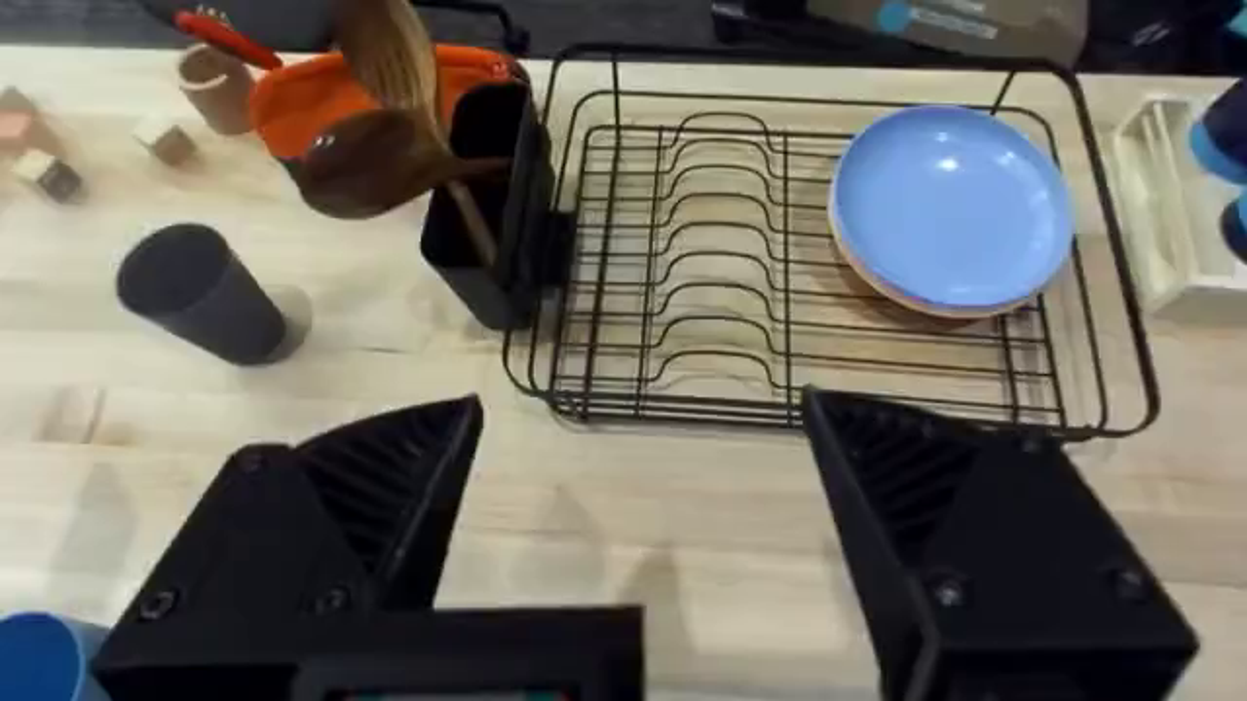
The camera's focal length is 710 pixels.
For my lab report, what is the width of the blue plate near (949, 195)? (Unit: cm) The blue plate near (949, 195): about 17.4 cm.
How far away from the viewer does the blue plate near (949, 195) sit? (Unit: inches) It's 22.1 in away.
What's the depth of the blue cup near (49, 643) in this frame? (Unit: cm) It's roughly 42.3 cm from the lens.
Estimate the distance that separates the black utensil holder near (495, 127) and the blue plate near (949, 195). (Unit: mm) Straight line: 357 mm.
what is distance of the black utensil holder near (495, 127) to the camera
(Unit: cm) The camera is 53.8 cm from the black utensil holder near (495, 127).
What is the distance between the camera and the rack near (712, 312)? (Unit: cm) Looks like 56.3 cm.
